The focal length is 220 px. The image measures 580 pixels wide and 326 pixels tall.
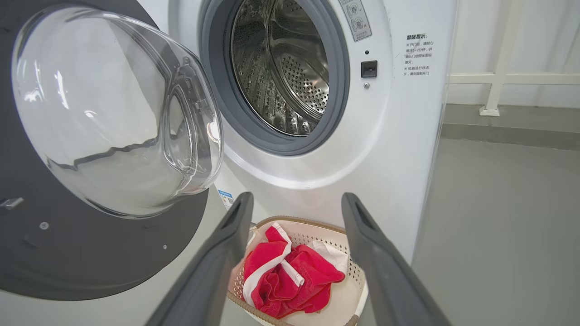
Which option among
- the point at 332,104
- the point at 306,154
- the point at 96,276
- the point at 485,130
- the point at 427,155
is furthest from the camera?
the point at 485,130

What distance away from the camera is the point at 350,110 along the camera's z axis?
0.380 meters

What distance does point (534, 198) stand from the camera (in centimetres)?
67.3

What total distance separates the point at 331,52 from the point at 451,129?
965 mm

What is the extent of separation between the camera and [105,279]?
265mm

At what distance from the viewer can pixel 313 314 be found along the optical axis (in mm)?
498

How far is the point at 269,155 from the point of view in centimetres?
55.6

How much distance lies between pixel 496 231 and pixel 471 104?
79.8 centimetres

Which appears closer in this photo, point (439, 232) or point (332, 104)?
point (332, 104)

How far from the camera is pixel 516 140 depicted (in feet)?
2.961

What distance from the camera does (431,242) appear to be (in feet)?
2.030

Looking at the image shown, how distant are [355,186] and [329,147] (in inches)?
3.66

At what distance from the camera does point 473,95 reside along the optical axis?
3.513 ft

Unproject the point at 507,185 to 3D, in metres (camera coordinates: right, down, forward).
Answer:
(0.751, 0.016, 0.736)

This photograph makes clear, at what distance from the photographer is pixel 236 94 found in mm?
585

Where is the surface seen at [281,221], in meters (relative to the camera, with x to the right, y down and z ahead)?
(-0.021, 0.108, 0.597)

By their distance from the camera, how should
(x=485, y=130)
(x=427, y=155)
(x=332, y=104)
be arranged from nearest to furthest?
(x=427, y=155) < (x=332, y=104) < (x=485, y=130)

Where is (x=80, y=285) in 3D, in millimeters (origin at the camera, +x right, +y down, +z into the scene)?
(-234, 118, 241)

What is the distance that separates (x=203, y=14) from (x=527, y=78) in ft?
4.213

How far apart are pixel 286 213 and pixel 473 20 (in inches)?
46.71

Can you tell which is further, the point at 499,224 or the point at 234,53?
the point at 499,224

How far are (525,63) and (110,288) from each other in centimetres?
155.0

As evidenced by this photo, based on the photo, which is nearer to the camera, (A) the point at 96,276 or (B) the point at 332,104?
(A) the point at 96,276
